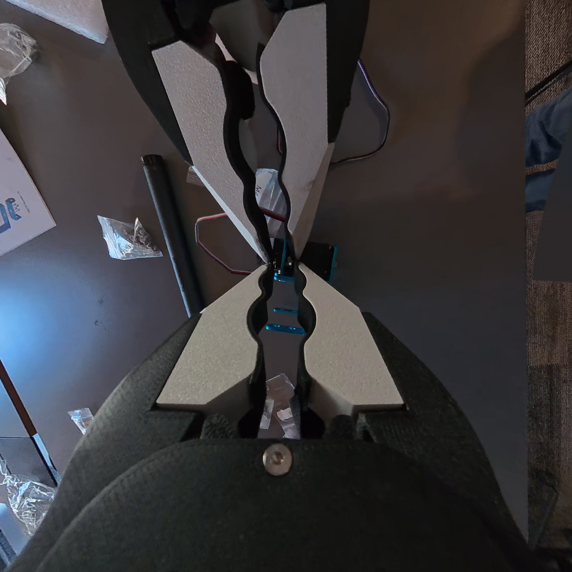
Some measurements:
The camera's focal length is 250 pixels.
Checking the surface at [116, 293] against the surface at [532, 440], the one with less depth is the surface at [116, 293].
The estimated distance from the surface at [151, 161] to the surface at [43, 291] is 21.5 cm.
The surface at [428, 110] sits 15.9 cm from the camera.
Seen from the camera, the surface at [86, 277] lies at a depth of 25.9 cm.
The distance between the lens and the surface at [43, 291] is 27.8 cm.
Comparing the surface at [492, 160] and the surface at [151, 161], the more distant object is the surface at [151, 161].
